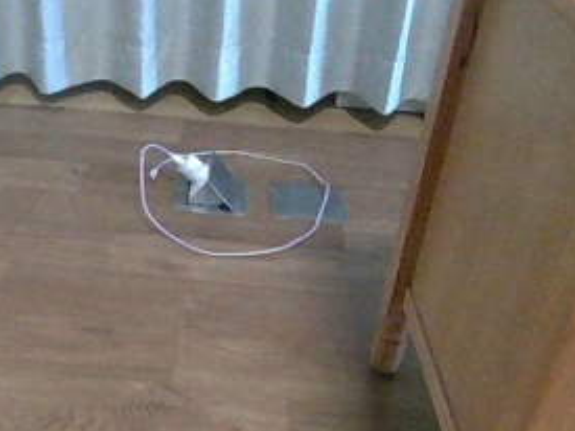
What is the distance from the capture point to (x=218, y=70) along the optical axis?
1.64 metres

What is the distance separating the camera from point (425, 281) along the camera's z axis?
886 millimetres

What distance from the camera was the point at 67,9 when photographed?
62.29 inches

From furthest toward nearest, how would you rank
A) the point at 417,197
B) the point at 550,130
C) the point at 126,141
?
the point at 126,141, the point at 417,197, the point at 550,130

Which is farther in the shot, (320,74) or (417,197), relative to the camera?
(320,74)

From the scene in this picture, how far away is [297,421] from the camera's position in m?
0.93

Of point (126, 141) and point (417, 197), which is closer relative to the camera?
point (417, 197)

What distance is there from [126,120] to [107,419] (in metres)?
0.84

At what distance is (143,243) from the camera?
122.3 centimetres

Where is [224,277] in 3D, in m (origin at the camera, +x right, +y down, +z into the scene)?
(-0.089, 0.087, 1.172)

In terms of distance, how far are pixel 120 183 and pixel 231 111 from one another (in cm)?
38.6

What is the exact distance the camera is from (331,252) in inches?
49.95

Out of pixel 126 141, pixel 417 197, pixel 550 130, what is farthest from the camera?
pixel 126 141

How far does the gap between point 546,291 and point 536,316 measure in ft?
0.07

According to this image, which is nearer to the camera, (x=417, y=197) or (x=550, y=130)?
(x=550, y=130)

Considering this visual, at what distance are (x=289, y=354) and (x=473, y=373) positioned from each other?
14.83 inches

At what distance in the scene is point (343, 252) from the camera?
127.3 centimetres

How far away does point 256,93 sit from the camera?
5.810 feet

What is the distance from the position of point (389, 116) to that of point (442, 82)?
0.94m

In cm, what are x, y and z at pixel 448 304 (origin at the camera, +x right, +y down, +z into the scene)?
(14.4, 8.2, 78.9)

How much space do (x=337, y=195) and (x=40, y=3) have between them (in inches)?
25.57

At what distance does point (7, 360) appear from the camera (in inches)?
37.24

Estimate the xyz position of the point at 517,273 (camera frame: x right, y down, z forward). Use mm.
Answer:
(157, 42, 612)
